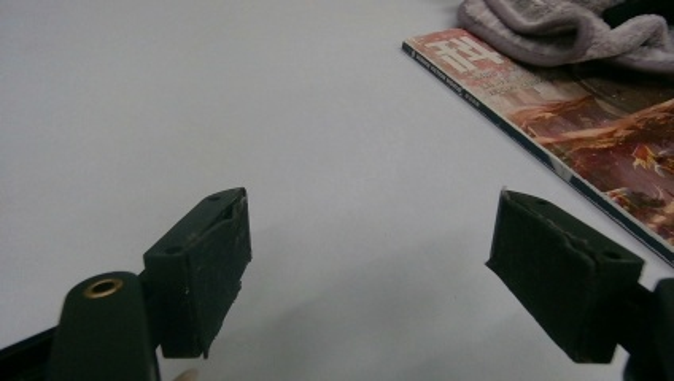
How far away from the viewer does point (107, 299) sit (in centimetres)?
5.8

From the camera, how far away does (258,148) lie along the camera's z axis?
0.560 ft

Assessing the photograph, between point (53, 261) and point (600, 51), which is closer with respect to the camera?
point (53, 261)

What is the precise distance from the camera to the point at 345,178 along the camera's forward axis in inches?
6.29

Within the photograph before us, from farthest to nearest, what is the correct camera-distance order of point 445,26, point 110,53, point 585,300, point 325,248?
1. point 445,26
2. point 110,53
3. point 325,248
4. point 585,300

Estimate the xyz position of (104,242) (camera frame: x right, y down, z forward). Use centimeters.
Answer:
(-8.9, 2.0, 13.1)

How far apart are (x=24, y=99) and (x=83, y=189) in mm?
89

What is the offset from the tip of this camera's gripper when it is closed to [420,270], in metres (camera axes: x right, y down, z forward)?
(0.022, 0.023, 0.016)

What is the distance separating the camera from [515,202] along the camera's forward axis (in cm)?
8.5

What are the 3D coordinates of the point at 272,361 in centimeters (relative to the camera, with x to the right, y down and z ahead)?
(-2.0, 5.3, 10.6)

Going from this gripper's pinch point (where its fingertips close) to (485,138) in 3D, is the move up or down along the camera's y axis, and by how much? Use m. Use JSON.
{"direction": "up", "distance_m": 0.035}

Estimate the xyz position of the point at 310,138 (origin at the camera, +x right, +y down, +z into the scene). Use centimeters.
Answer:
(-1.4, -2.7, 17.8)

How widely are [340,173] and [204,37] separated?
0.544ft

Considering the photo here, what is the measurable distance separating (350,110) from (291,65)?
0.060m

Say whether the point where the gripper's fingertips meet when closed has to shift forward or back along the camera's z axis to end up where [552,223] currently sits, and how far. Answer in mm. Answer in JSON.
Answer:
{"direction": "back", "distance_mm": 39}

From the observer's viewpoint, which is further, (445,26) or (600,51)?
(445,26)

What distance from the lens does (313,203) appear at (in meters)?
0.149

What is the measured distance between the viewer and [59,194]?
14.5 cm

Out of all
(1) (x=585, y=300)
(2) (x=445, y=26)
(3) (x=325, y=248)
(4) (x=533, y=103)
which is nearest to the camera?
(1) (x=585, y=300)

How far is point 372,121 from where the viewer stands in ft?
0.622

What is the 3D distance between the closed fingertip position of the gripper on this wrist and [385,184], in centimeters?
4.8

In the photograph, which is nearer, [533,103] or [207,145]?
[207,145]

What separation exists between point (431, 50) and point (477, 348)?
0.193m

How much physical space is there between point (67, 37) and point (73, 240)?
7.33 inches

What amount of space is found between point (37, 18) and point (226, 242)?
11.68 inches

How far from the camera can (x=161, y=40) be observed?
0.241 meters

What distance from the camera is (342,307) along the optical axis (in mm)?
119
